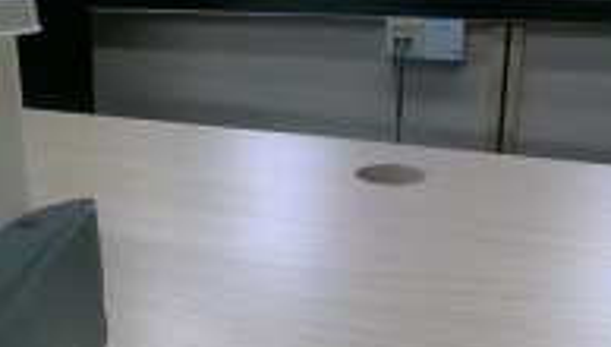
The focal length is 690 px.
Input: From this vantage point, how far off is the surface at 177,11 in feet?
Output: About 4.3ft
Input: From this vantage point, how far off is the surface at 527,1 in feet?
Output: About 3.4ft
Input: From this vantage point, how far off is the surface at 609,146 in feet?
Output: About 3.4ft
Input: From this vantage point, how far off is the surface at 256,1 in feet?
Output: About 4.1ft
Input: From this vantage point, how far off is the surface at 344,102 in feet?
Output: About 4.0ft
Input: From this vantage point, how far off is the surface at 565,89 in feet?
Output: About 3.4ft
